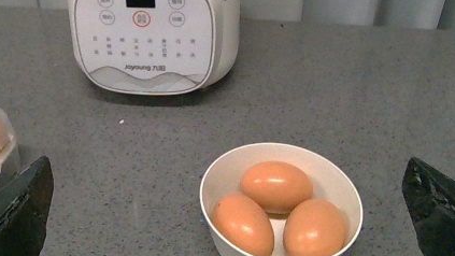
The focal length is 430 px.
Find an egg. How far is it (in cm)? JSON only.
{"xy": [240, 219], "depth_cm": 30.8}
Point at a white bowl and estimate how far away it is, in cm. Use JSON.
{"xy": [332, 185], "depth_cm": 33.9}
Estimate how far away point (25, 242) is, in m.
0.086
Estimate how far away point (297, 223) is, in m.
0.308
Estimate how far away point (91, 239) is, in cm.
34.3
